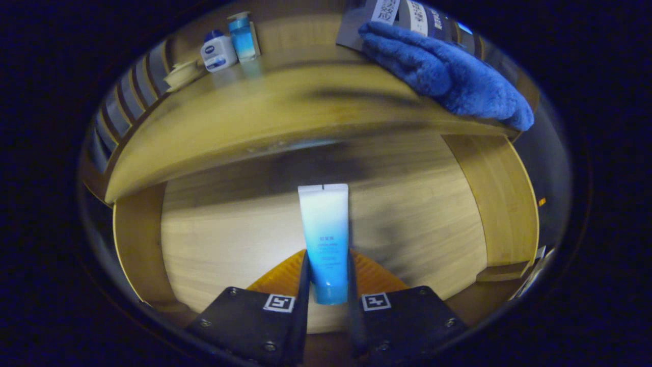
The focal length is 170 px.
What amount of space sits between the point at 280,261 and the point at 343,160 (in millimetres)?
150

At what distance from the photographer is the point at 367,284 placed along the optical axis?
0.08m

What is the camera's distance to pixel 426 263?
14.3cm

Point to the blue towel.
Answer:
[449,76]

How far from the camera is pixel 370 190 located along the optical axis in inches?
7.16

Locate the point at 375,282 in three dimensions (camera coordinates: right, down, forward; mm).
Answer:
(26, 63, 83)

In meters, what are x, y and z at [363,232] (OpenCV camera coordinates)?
(0.034, 0.049, 0.163)

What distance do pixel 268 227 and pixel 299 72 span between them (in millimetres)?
178

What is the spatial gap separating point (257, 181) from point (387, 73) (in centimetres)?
19.6

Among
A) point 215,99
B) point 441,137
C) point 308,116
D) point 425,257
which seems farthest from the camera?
point 441,137

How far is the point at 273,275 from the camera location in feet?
0.30

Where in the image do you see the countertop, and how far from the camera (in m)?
(244,122), 0.072 m

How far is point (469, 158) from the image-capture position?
0.17m

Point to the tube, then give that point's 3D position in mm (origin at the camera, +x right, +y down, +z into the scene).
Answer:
(324, 239), at (-5, 45, 127)

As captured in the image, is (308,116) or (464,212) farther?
(464,212)

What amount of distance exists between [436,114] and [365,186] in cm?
12.0

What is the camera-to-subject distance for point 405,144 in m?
0.21

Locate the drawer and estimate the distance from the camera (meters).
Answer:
(214, 239), 0.161 meters

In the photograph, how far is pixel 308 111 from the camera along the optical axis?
0.07 metres

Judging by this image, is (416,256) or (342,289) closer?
(342,289)

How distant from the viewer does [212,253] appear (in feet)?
0.50
